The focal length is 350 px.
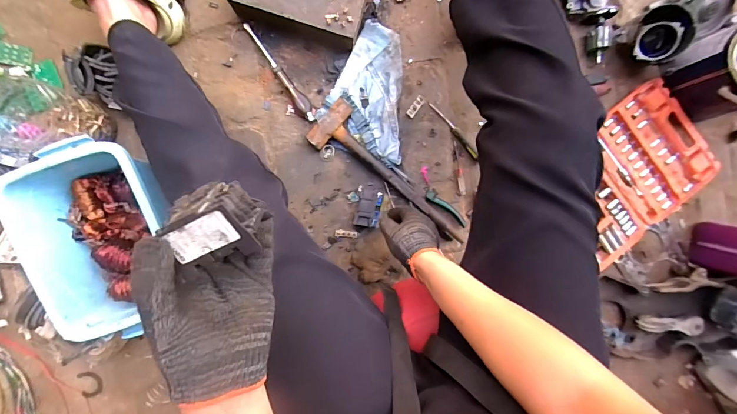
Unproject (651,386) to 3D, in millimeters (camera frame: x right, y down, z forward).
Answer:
(656, 415, 817)

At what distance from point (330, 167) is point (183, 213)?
457mm

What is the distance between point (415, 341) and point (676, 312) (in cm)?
61.5

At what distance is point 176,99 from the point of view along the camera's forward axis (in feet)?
1.62

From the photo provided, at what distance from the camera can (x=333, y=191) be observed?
692mm

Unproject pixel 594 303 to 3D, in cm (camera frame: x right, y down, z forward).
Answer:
(25.8, 11.0, 40.3)

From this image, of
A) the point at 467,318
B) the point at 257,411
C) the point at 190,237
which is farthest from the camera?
the point at 467,318

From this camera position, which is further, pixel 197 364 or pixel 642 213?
pixel 642 213

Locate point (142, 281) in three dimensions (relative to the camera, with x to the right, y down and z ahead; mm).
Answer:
(-147, 49, 230)

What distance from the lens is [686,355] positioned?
0.77 meters

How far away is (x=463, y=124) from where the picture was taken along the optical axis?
0.69 m

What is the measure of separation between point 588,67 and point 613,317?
523 millimetres

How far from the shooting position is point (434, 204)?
0.69 metres

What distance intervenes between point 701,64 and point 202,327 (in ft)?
2.83

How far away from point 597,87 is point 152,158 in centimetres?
78.1

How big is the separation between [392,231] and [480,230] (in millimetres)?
119

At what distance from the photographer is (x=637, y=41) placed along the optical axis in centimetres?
62.0

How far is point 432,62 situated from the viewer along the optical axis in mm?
677

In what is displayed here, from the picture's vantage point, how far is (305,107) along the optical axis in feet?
2.14

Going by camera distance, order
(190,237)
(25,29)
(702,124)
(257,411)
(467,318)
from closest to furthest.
(190,237)
(257,411)
(467,318)
(25,29)
(702,124)

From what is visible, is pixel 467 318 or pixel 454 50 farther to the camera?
pixel 454 50

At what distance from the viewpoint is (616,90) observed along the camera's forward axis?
2.264ft

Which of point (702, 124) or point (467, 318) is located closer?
point (467, 318)
